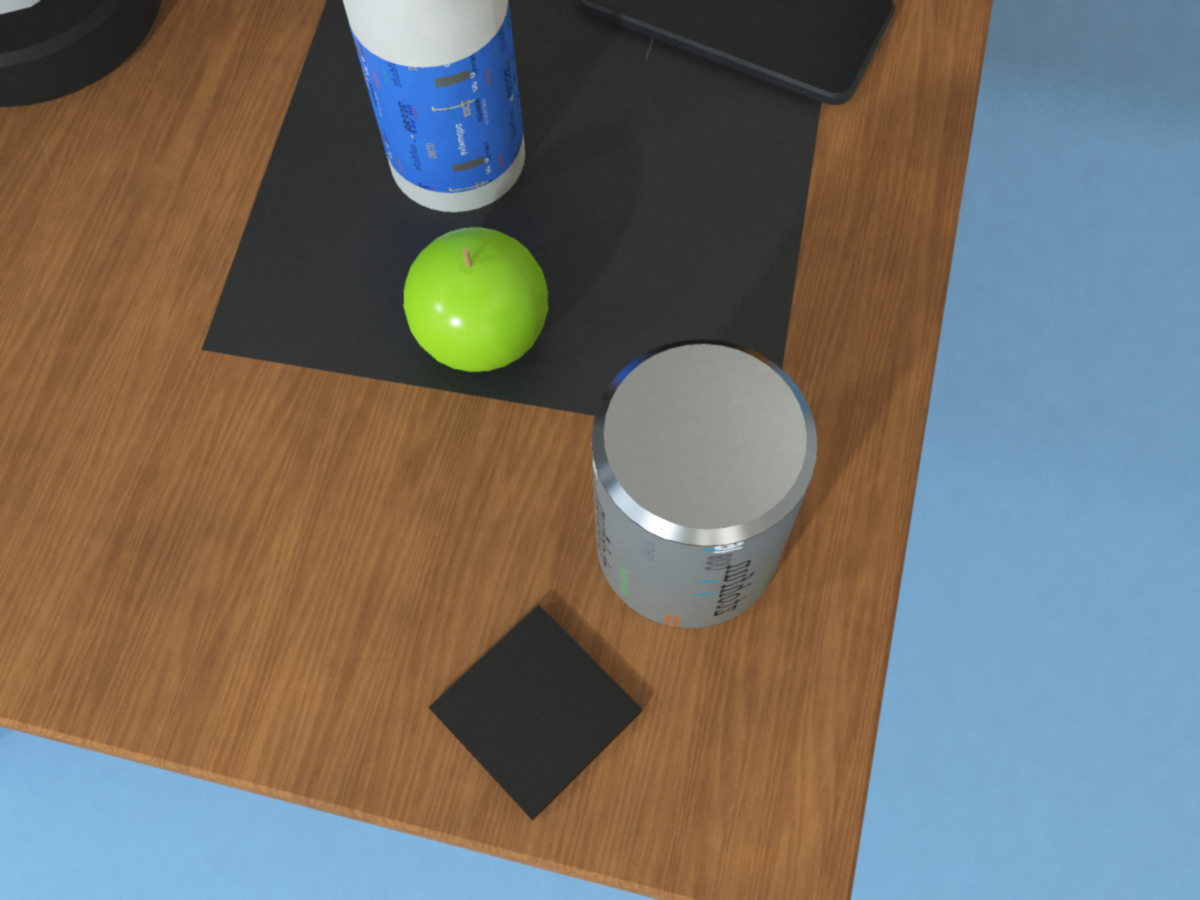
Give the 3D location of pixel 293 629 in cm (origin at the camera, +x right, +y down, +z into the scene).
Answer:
(-12.2, 7.2, 48.5)

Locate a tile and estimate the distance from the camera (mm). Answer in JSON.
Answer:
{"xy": [535, 711], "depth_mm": 466}

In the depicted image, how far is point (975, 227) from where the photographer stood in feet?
4.146

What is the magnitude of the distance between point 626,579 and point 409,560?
0.098 metres

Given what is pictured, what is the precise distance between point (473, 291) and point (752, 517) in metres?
0.162

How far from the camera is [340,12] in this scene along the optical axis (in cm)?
60.9

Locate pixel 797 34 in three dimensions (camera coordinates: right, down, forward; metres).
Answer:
(0.096, -0.201, 0.589)

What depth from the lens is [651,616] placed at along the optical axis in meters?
0.475

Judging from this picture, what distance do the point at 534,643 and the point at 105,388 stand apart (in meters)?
0.221

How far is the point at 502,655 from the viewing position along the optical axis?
47.4cm

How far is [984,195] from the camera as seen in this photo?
1.279 meters

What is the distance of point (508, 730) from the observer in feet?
1.519

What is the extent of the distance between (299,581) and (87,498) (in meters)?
0.099

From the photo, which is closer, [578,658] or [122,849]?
[578,658]

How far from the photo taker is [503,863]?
1.023m

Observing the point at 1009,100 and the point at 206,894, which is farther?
the point at 1009,100

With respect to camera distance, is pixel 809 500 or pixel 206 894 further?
pixel 206 894

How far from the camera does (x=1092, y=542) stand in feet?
3.698
